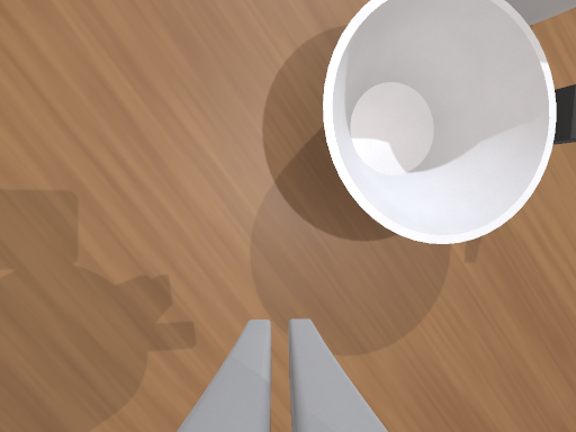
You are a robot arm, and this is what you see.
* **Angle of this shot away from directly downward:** 15°
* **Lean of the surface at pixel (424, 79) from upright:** 33°
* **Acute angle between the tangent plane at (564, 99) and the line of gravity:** 0°
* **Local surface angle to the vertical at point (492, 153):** 30°
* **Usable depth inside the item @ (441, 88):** 5.4 centimetres
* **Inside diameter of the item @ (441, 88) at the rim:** 11.5 centimetres
